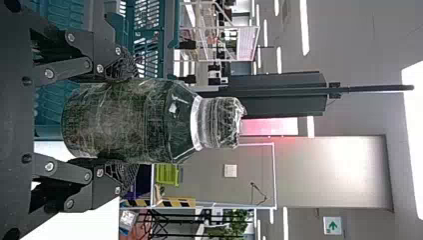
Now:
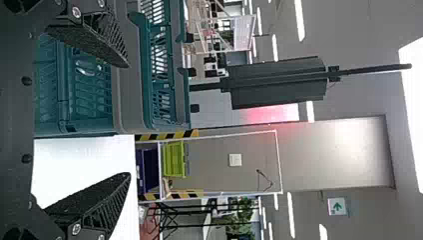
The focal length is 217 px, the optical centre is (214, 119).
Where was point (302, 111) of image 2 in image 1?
[302, 126]
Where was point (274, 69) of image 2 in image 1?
[275, 81]
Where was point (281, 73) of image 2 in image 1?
[282, 86]
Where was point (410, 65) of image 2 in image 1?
[412, 86]
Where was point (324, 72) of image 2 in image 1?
[325, 88]
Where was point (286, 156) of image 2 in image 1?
[283, 170]
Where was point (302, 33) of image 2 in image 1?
[307, 47]
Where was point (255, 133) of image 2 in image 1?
[253, 145]
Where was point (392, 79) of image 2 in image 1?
[394, 99]
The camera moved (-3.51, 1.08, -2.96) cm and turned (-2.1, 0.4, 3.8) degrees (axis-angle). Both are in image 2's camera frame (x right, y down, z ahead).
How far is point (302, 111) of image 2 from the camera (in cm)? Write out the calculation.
Same point in image 1: (302, 126)
Lens distortion: small
Corrected for the turn = (302, 126) rotated by (2.1, -0.4, -3.8) degrees = (300, 112)
Shift in x = 300 - 302 = -2 px, too small to triangulate
Depth by eye ≈ 407.0 cm
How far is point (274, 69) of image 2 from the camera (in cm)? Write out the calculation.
Same point in image 1: (275, 81)
Lens distortion: small
Corrected for the turn = (275, 81) rotated by (2.1, -0.4, -3.8) degrees = (271, 69)
Shift in x = 271 - 274 = -3 px, too small to triangulate
Depth by eye ≈ 158.5 cm
